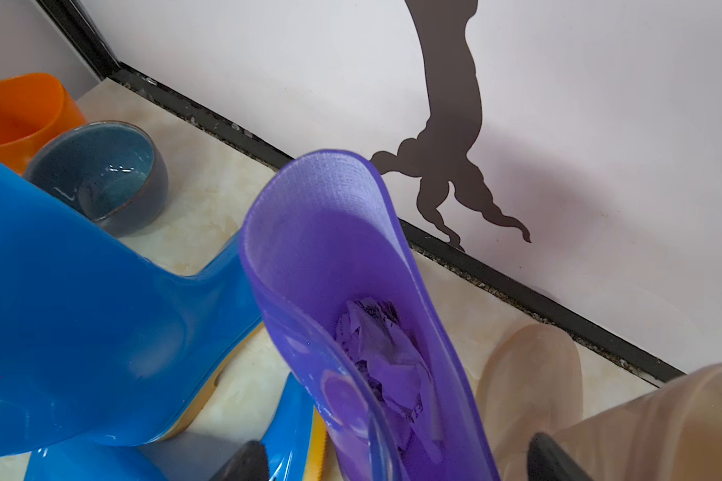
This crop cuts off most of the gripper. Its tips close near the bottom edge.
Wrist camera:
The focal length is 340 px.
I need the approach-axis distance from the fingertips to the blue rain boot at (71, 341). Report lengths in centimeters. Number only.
9.7
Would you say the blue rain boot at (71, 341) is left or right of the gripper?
left
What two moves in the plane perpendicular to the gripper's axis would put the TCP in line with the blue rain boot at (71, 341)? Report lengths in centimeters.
19.3 left / 4.1 down
